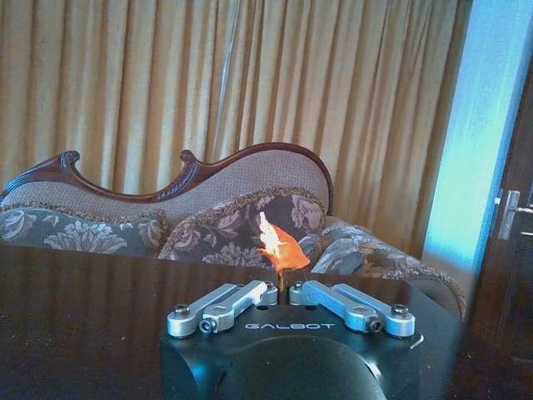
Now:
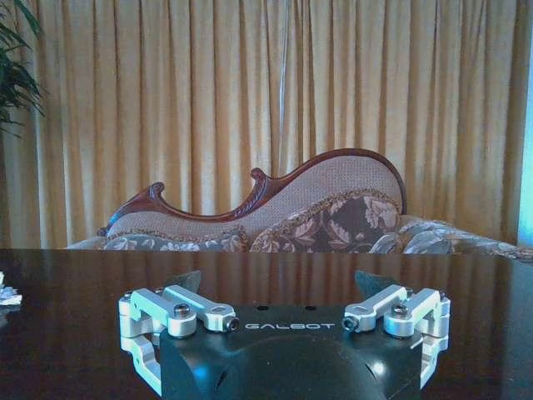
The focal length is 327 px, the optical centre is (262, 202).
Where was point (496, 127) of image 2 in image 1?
[421, 142]
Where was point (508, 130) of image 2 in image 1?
[430, 146]
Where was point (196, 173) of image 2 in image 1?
[121, 145]
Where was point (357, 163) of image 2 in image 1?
[291, 159]
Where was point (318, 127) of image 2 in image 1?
[258, 116]
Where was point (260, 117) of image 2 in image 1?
[199, 95]
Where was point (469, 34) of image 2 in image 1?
[410, 49]
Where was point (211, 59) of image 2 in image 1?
[152, 21]
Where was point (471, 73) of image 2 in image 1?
[407, 87]
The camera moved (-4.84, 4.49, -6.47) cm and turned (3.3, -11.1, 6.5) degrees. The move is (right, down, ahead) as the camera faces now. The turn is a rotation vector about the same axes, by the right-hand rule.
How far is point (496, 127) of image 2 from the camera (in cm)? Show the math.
Match in image 1: (421, 142)
Lens distortion: small
With the camera's turn undone = (421, 142) rotated by (-3.3, 11.1, -6.5) degrees = (498, 132)
Parallax in y = 132 − 127 = 5 px, too small to triangulate
Depth by eye ≈ 222.2 cm
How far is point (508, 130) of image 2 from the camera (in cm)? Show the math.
Match in image 1: (430, 146)
Lens distortion: small
With the camera's turn undone = (430, 146) rotated by (-3.3, 11.1, -6.5) degrees = (510, 135)
Parallax in y = 135 − 130 = 5 px, too small to triangulate
Depth by eye ≈ 219.6 cm
